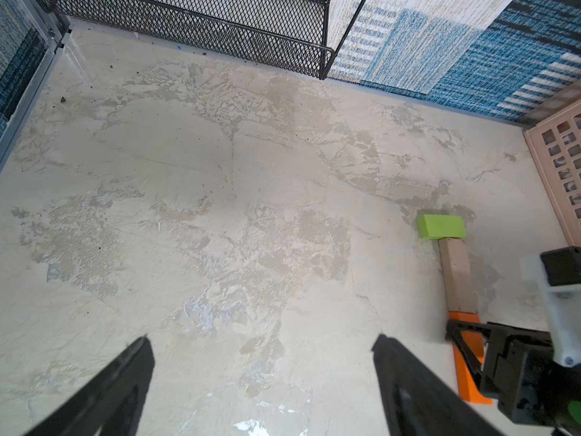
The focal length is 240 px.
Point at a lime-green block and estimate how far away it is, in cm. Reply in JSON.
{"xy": [437, 226], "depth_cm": 33.4}
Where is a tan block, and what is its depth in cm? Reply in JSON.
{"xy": [463, 302], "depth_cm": 30.9}
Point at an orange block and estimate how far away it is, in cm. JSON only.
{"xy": [463, 373], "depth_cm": 28.6}
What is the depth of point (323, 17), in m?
0.323
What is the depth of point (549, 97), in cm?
42.5
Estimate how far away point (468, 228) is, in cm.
36.0
